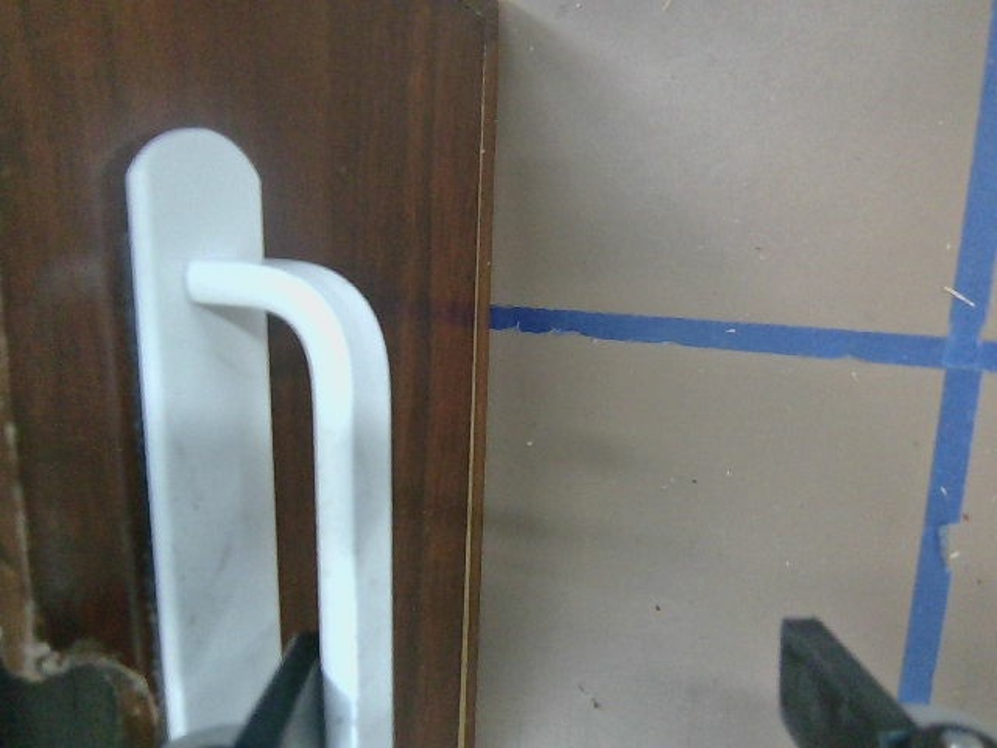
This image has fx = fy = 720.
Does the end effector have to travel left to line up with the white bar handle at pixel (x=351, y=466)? yes
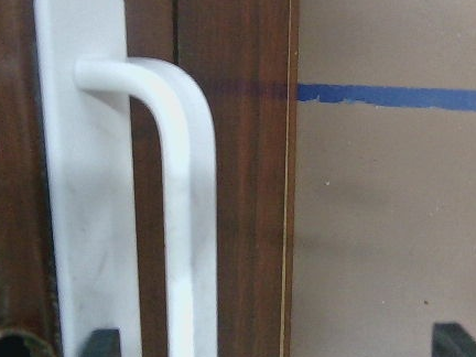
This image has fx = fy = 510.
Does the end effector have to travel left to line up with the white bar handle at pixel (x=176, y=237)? yes
